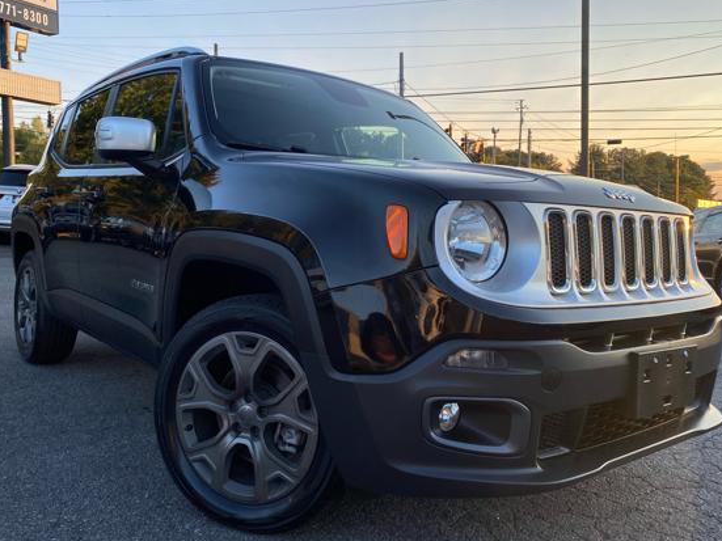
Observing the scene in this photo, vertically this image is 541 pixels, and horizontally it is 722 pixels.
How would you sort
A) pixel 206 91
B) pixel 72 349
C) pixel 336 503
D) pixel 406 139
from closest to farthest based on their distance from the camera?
pixel 336 503, pixel 206 91, pixel 406 139, pixel 72 349

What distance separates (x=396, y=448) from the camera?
200 cm

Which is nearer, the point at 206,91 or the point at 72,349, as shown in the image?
the point at 206,91

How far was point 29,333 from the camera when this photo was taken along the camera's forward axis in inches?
189

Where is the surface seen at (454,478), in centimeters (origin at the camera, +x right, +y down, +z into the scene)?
(27, 60, 198)

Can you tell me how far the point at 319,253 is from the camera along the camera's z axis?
2129mm

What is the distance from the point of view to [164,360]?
8.62ft

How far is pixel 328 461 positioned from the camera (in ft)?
7.26

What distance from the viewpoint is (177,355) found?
2576 millimetres

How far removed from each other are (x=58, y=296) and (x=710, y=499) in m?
3.64

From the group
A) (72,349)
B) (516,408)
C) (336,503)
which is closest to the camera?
(516,408)

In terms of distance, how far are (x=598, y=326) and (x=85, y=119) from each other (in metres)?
3.48

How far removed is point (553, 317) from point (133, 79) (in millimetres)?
2771

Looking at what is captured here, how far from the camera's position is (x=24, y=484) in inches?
111

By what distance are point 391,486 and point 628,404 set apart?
0.79 m

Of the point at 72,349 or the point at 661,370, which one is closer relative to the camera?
the point at 661,370

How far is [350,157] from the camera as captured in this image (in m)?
2.88

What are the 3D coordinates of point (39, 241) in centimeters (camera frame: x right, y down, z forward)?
(-209, -19, 440)

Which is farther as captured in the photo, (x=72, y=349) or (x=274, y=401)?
(x=72, y=349)

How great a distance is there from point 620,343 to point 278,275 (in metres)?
1.12

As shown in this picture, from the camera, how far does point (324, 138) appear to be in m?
3.20

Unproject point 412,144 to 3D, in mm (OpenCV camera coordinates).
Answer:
(274, -675, 3629)

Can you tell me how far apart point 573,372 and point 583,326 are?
0.47 feet
